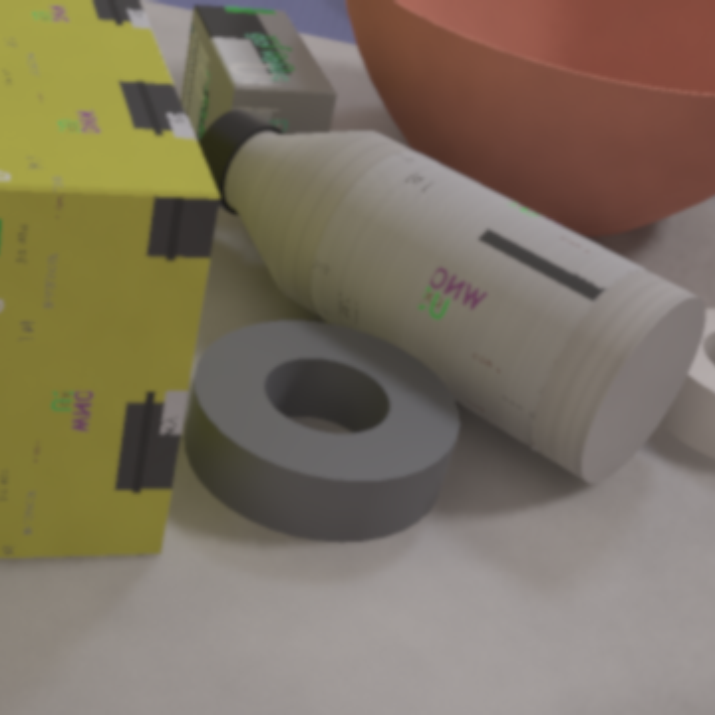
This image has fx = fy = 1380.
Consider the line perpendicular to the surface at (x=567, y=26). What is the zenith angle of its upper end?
57 deg
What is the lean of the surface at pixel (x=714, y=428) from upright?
0 deg
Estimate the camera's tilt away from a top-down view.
58 deg
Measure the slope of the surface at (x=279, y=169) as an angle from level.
53 deg
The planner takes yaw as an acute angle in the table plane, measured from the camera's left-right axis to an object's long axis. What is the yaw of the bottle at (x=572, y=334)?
39 deg
